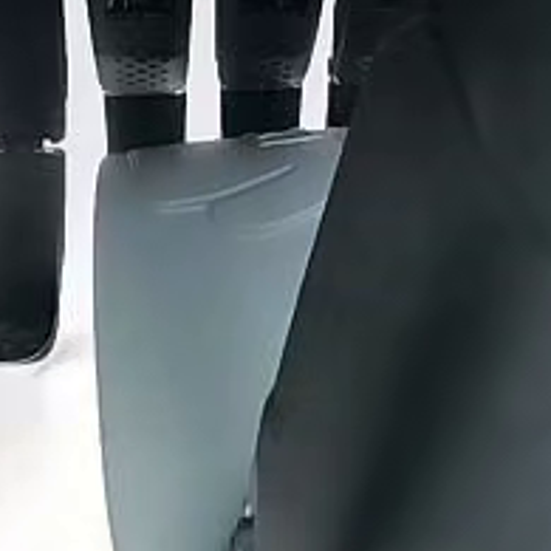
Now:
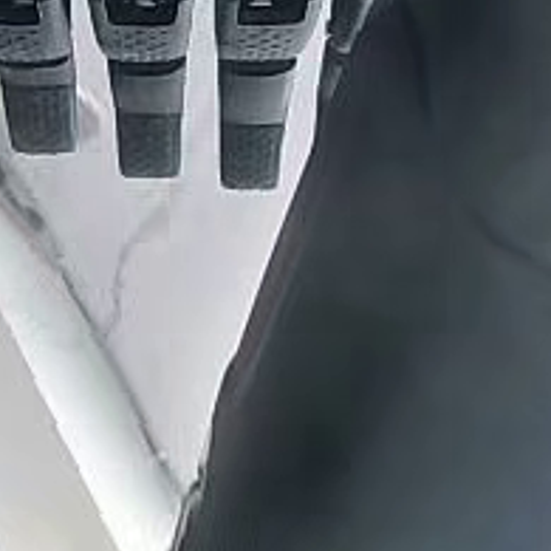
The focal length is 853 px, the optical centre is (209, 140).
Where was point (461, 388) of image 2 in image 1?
on the gripper
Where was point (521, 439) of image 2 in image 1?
on the gripper
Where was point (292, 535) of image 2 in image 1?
on the gripper
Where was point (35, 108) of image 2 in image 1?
moved
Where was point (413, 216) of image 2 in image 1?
on the gripper
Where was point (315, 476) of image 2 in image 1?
on the gripper
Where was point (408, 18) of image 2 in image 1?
on the gripper
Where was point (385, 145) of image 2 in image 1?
on the gripper
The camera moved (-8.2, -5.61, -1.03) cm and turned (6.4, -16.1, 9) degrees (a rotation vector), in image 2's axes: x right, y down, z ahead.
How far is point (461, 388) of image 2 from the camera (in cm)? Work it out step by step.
In image 1: it moves with the camera, so can't triangulate
Estimated depth ≈ 6.3 cm
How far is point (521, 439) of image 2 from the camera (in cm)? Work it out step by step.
In image 1: it moves with the camera, so can't triangulate
Estimated depth ≈ 6.3 cm
